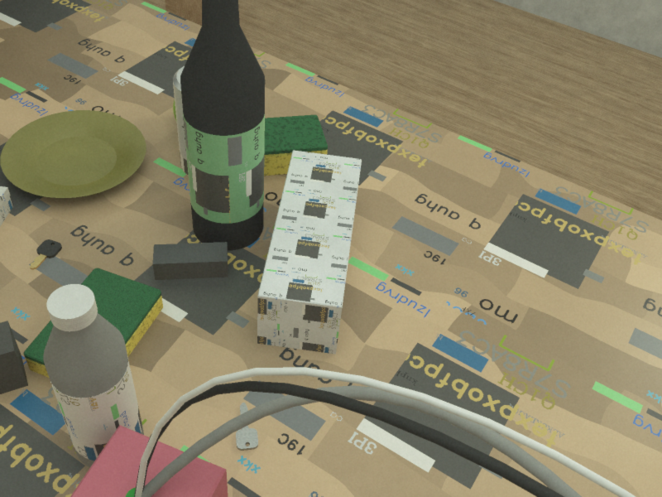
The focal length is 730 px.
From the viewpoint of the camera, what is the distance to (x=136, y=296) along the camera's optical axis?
0.680 m

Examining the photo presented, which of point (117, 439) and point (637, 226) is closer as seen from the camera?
point (117, 439)

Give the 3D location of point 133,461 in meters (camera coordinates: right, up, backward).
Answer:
(-0.141, -0.153, -0.521)

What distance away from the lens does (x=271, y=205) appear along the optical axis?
0.818 meters

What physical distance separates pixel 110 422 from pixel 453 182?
49.7 centimetres

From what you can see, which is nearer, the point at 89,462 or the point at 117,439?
the point at 117,439

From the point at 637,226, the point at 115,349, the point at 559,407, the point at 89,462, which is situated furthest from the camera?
the point at 637,226

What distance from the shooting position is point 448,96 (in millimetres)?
2357

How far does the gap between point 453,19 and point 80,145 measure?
2.131 m

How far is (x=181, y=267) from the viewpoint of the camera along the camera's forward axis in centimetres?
72.1

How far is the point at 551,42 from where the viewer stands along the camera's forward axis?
8.694 feet

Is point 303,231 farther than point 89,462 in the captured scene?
Yes

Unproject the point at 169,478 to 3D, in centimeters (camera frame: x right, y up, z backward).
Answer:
(-11.0, -15.6, -49.5)

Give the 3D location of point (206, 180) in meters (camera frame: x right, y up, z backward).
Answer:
(-0.120, 0.065, -0.700)

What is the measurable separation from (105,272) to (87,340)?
0.220 m

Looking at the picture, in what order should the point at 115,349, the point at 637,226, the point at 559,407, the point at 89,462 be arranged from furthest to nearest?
the point at 637,226
the point at 559,407
the point at 89,462
the point at 115,349

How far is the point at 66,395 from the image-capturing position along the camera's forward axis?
511 millimetres

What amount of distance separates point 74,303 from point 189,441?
0.190 meters

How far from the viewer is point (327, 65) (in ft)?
7.983

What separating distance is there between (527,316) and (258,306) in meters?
0.277

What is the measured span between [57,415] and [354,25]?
7.375 feet

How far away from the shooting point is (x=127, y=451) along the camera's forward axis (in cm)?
52.6

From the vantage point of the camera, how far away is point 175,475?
0.516 m
